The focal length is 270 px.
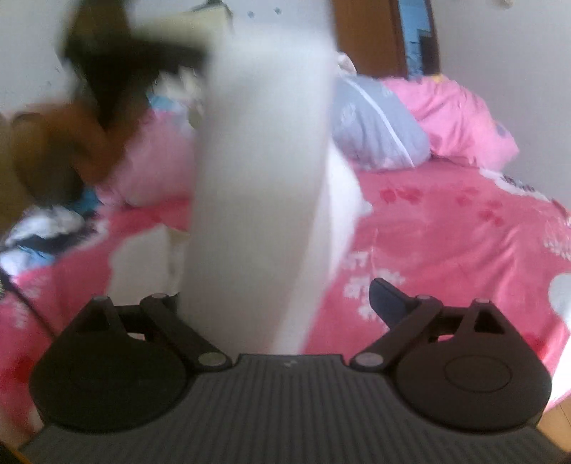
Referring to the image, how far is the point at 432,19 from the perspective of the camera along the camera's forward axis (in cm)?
135.5

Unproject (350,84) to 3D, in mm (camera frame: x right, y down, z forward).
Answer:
(150, -351, 591)

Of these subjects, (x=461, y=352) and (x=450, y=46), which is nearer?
(x=461, y=352)

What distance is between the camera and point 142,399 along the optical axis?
0.039 meters

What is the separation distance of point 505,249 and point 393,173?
37.7cm

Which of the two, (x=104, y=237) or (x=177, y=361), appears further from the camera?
(x=104, y=237)

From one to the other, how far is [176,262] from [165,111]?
0.668m

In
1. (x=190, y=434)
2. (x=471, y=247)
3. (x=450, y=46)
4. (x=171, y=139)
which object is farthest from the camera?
(x=450, y=46)

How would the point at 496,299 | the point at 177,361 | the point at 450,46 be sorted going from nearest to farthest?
1. the point at 177,361
2. the point at 496,299
3. the point at 450,46

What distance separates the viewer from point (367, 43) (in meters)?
1.959

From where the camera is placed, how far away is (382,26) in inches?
74.83

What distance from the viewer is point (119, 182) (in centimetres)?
60.4

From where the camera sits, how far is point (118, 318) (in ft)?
0.223

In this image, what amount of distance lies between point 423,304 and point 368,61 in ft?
8.506

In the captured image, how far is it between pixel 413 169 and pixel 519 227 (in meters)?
0.344

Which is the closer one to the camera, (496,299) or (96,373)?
(96,373)

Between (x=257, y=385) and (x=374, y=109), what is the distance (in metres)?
0.630

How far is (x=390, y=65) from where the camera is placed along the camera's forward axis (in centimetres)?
210.9

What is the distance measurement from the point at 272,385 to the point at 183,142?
0.705 meters

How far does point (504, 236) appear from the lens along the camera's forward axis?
1.196 feet

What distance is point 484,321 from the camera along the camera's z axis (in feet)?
0.229

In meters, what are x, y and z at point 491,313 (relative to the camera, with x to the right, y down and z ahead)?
(0.070, 0.031, 0.069)

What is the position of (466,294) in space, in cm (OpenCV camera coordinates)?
(22.1, 8.9, 27.2)
